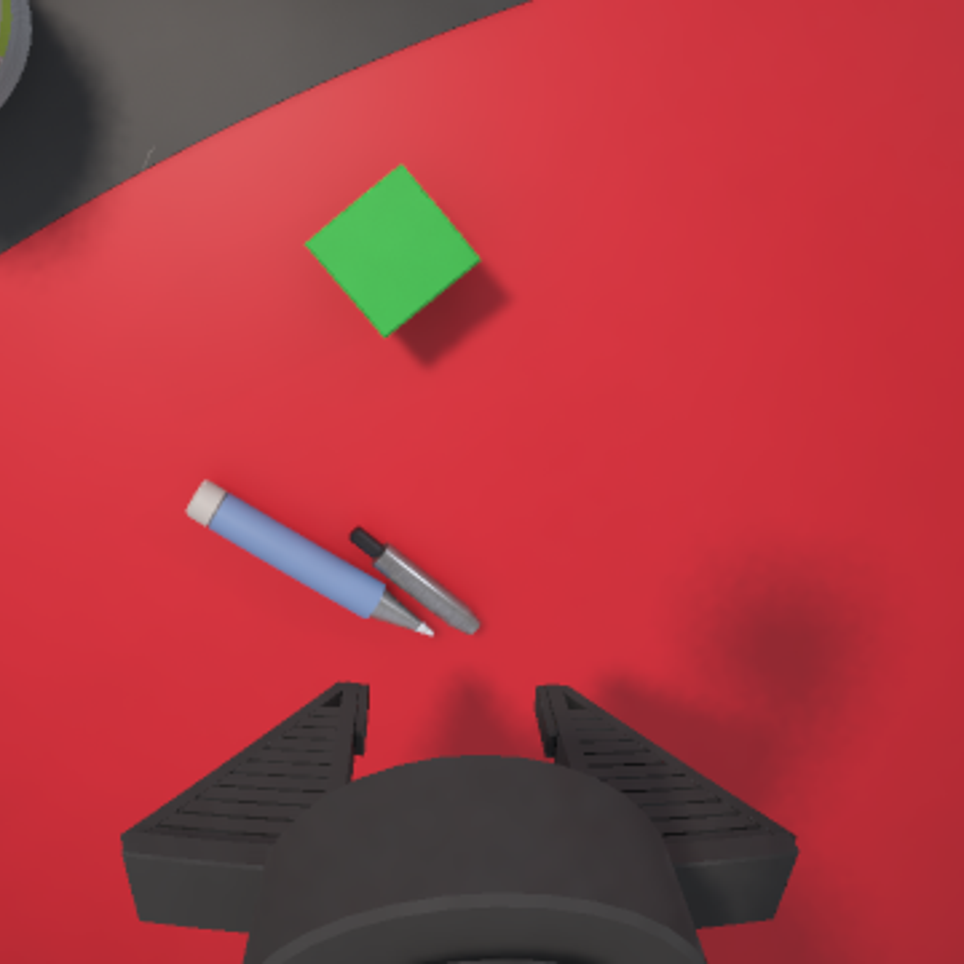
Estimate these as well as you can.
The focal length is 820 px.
Relative to the hand, does the marker seen at (298, 558) fall on the left or right?
(A) right
(B) left
B
How far left or right of the fingertips is the plug seen at (416, 582)?
0.008 m left
left or right to line up w/ the block seen at (392, 250)?
(A) left
(B) right
A
How far is pixel (903, 767) from the end of the gripper fingers?
(A) 0.239 m
(B) 0.134 m
(C) 0.426 m
(D) 0.761 m
A
What is the projected distance from the fingertips to the plug seen at (416, 582) along the approach direction?
(A) 0.196 m
(B) 0.047 m
(C) 0.122 m
(D) 0.076 m
D
Is the gripper pointing at pixel (456, 531) tightly enough, meaning within 0.02 m?
(A) Yes
(B) No
A
From the hand camera, give the block seen at (392, 250)'s vertical offset from the gripper centerline.
(A) 0.095 m up
(B) 0.095 m down
A
